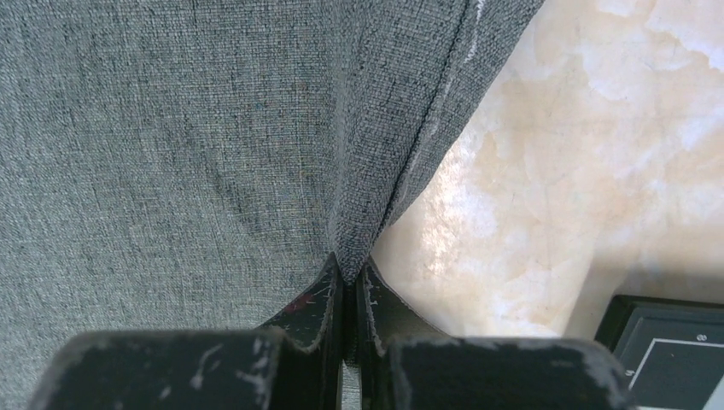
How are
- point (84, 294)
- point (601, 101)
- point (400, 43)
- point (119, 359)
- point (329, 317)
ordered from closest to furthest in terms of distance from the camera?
point (119, 359) < point (329, 317) < point (400, 43) < point (601, 101) < point (84, 294)

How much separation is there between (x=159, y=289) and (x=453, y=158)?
13.1 centimetres

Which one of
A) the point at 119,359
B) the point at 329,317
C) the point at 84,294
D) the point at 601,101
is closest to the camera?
the point at 119,359

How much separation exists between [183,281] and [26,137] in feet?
0.247

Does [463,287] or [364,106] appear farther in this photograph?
[463,287]

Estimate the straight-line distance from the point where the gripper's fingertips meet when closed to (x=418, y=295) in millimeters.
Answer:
34

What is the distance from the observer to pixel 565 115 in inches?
5.10

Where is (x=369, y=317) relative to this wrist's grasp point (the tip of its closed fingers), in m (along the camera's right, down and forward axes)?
(0.006, 0.004, -0.066)

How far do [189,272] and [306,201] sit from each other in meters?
0.059

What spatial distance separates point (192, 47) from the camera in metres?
0.119

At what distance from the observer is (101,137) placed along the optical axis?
13.1 cm

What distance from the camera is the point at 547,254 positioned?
15.1 centimetres

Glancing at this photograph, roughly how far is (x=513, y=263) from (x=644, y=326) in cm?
5.3

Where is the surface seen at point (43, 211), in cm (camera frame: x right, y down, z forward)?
(-12.3, 0.2, 14.1)

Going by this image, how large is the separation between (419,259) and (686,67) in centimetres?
11.4

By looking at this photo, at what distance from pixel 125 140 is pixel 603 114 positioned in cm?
17.0

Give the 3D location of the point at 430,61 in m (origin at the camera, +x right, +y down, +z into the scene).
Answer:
(0.020, -0.044, 0.110)

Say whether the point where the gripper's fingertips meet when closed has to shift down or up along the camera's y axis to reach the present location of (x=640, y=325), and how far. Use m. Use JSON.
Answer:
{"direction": "down", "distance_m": 0.025}

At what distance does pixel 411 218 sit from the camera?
145mm

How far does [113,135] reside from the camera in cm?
13.1

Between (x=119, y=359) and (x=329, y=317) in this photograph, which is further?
(x=329, y=317)

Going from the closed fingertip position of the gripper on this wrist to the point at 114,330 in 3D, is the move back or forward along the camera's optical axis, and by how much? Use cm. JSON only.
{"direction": "forward", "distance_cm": 1.9}

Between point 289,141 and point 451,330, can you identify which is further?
point 451,330

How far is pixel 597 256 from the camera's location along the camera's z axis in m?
0.151

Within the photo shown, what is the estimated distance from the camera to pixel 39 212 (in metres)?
0.141

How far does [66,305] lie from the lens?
157 millimetres

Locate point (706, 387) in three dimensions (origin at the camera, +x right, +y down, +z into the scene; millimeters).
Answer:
(143, 75, 152)
